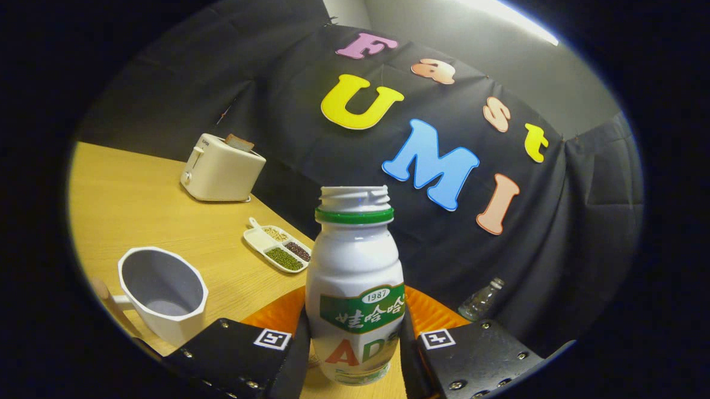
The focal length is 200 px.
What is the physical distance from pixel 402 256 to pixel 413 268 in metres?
0.075

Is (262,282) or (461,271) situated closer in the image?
(262,282)

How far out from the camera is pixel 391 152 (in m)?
0.734

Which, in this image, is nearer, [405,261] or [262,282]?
[262,282]

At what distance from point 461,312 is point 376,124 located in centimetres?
77.4

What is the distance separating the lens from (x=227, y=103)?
0.780 metres

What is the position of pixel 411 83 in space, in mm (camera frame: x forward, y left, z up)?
(746, -261, 632)

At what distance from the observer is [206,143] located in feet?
1.224

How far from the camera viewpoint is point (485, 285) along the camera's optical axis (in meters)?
0.645

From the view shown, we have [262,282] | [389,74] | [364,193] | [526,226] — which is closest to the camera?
[364,193]

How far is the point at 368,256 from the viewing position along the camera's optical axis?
0.286 ft

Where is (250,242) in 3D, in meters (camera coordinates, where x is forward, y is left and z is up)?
(0.354, 0.214, -0.098)

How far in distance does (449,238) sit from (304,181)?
0.629 m

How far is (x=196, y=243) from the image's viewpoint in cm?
25.4

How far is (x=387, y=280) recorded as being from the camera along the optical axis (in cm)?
8.6

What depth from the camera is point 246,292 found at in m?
0.227

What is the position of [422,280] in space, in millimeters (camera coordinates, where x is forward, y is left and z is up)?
(697, -272, -374)

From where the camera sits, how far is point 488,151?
68.9 cm

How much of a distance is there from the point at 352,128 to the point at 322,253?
2.501 ft

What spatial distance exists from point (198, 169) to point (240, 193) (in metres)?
0.178

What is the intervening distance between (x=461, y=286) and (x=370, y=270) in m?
0.841

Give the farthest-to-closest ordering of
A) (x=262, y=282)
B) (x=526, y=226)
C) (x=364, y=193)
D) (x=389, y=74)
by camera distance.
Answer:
(x=389, y=74), (x=526, y=226), (x=262, y=282), (x=364, y=193)

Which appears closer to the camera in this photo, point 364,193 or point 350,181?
point 364,193
